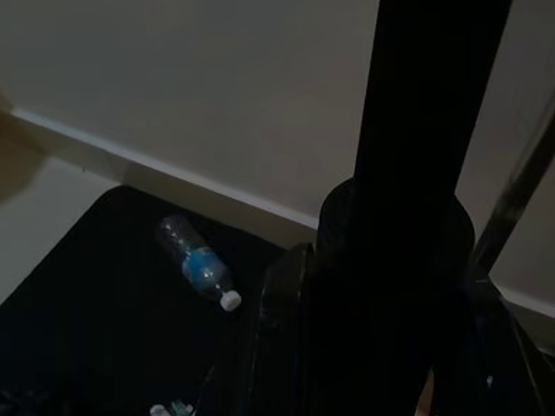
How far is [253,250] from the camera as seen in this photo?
2.609ft

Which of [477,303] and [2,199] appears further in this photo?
[2,199]

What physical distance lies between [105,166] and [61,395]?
39.1cm

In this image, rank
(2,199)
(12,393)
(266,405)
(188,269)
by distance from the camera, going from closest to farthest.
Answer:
(266,405), (12,393), (188,269), (2,199)

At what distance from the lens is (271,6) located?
1.654ft

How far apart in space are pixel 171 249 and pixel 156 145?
14.6cm

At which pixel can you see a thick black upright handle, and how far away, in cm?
(427, 138), 6.8 cm

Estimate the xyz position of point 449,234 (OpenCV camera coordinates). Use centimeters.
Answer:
(2.5, 0.4, 8.0)

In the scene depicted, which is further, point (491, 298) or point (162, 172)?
point (162, 172)

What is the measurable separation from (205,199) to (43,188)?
29.3 cm

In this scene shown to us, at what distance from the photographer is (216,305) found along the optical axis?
29.47 inches

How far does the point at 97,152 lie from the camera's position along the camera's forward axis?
882 mm

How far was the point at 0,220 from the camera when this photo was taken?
0.91m

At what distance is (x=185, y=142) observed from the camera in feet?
2.49

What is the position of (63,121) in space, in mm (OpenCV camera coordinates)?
(-324, -133, 886)

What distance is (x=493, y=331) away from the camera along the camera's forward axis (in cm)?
7.3

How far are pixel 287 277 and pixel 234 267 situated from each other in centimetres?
69.6

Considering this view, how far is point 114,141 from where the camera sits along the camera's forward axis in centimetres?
85.2
